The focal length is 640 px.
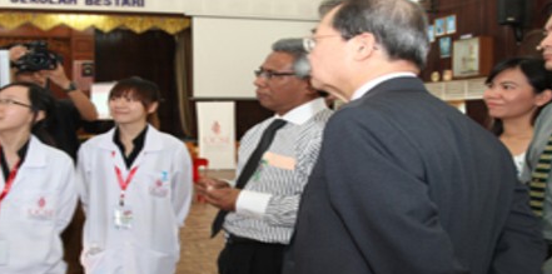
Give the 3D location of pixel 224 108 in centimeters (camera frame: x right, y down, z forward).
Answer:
(-122, -67, 1512)

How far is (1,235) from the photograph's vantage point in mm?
2318

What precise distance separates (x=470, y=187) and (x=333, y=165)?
30 cm

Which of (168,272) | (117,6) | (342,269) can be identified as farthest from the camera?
(117,6)

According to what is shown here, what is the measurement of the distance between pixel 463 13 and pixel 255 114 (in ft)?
18.6

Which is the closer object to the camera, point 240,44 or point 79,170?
point 79,170

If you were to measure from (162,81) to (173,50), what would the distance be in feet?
2.94

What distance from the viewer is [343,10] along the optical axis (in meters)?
1.45

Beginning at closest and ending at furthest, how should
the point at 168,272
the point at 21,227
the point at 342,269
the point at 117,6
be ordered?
1. the point at 342,269
2. the point at 21,227
3. the point at 168,272
4. the point at 117,6

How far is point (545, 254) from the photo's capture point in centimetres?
156

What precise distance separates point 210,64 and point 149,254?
41.4 ft

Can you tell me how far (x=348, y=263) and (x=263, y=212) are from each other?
860mm

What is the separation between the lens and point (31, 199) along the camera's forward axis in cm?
239

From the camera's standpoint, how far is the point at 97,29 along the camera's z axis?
16.7 m

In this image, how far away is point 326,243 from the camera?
1.33 meters

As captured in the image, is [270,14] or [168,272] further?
[270,14]

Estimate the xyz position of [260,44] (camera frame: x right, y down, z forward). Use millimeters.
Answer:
(-381, -2249, 15776)

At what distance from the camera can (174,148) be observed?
335 centimetres

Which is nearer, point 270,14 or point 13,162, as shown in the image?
point 13,162

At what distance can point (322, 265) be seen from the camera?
1.32m

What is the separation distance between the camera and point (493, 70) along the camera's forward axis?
2.86 metres

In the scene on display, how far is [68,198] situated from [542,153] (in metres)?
1.77

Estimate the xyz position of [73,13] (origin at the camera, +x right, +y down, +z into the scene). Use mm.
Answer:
(-4647, -2834, 14578)
